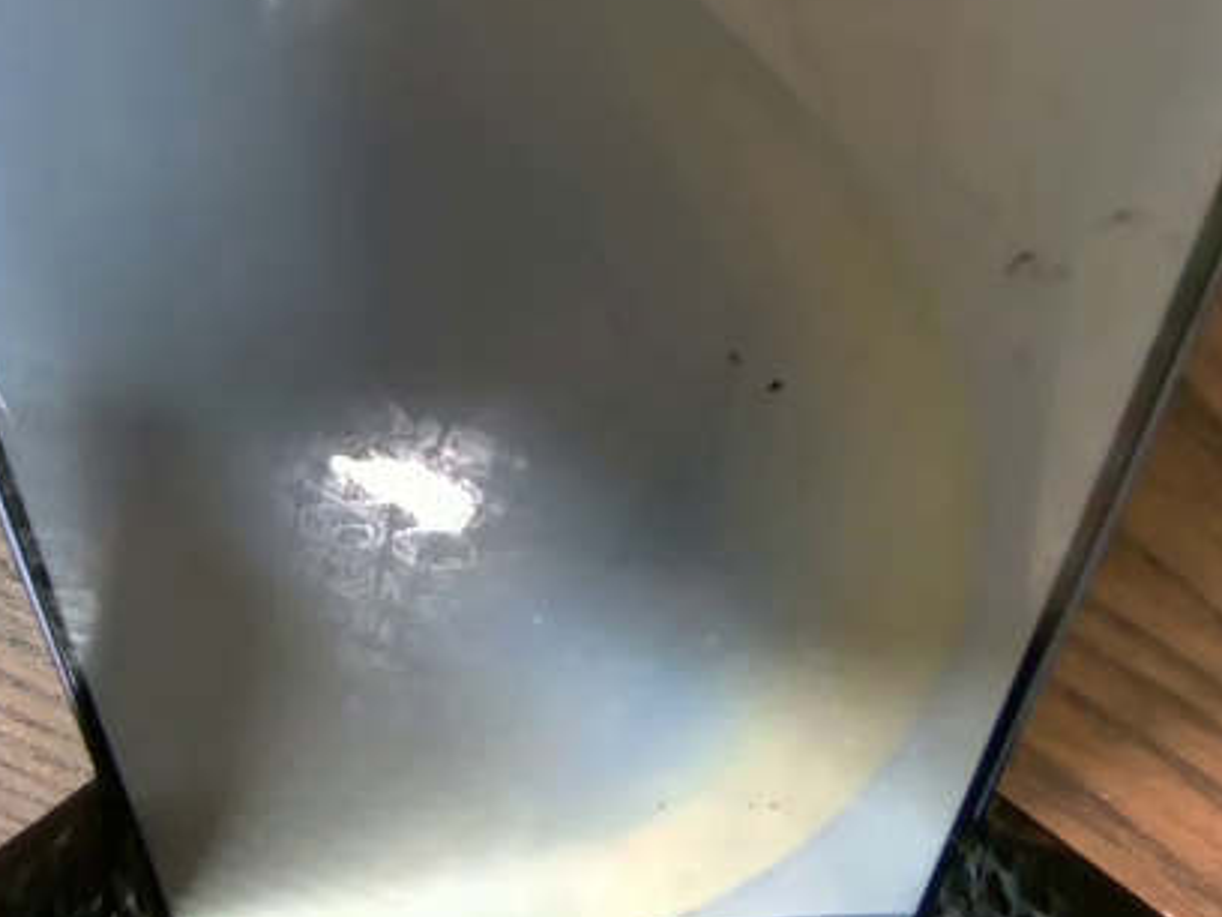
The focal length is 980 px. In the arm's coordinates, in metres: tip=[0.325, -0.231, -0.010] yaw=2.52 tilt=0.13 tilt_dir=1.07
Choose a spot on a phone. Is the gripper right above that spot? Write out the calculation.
Phone: pixel (567, 310)
Where the gripper would land: (549, 837)
Gap right in the picture: about 0.000 m
Gap up in the picture: about 0.057 m
Picture right, in the arm's axes = (cos(yaw), sin(yaw)) = (cos(2.52), sin(2.52)) = (-0.813, 0.582)
Picture up, in the arm's axes = (-sin(yaw), cos(yaw)) = (-0.582, -0.813)
Move = gap right * picture right + gap up * picture up = 0.000 * (-0.813, 0.582) + 0.057 * (-0.582, -0.813) = (-0.033, -0.046) m
Goal = tip + move = (0.325, -0.231) + (-0.033, -0.046) = (0.292, -0.277) m
Length of the move = sqrt((-0.033)^2 + (-0.046)^2) = 0.057 m
Lined up (within 0.02 m)? 0.057 >= 0.02, so no
